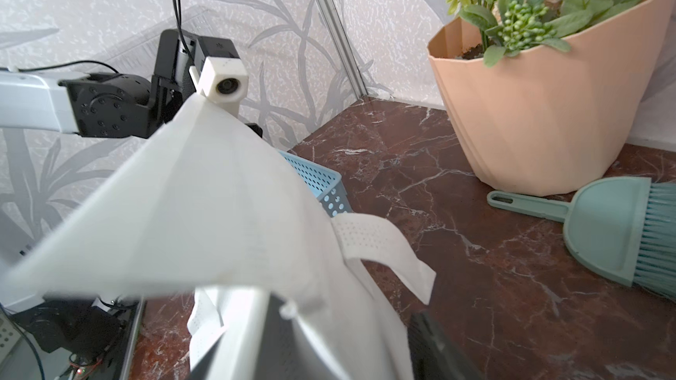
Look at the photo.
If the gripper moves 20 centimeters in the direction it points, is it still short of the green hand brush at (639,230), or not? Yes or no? No.
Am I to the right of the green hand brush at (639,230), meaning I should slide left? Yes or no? No.
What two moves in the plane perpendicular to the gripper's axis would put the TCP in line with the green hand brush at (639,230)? Right by 27.9 centimeters, then down by 6.4 centimeters.
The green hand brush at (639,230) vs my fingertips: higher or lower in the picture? Higher.
